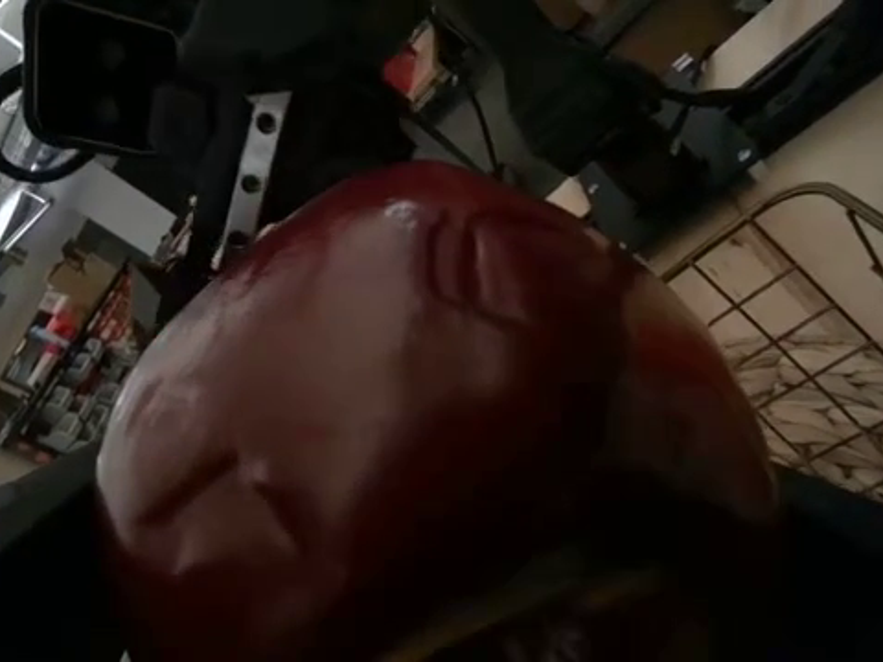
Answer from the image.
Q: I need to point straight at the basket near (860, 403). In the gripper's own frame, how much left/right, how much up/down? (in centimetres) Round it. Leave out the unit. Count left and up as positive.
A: -24, -8
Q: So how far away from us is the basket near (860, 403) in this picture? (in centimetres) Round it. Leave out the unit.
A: 30
